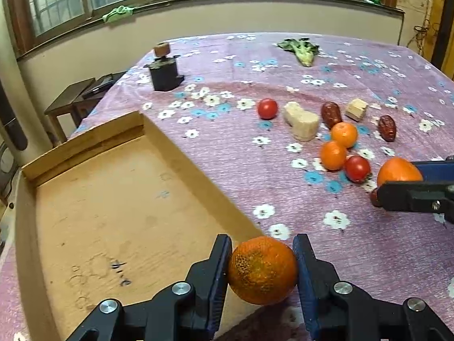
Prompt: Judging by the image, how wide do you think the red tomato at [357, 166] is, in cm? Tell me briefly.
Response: The span of the red tomato at [357, 166] from edge to edge is 2.9cm.

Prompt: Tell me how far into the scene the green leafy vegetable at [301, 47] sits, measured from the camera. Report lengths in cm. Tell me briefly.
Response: Looking through the camera, the green leafy vegetable at [301, 47] is about 54.4cm away.

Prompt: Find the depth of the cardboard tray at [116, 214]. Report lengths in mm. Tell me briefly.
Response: From the lens, the cardboard tray at [116, 214] is about 224mm away.

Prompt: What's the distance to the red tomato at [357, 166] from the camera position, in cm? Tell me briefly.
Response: In this image, the depth of the red tomato at [357, 166] is roughly 25.4cm.

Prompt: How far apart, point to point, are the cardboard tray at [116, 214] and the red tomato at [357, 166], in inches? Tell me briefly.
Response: The distance of the cardboard tray at [116, 214] from the red tomato at [357, 166] is about 10.3in.

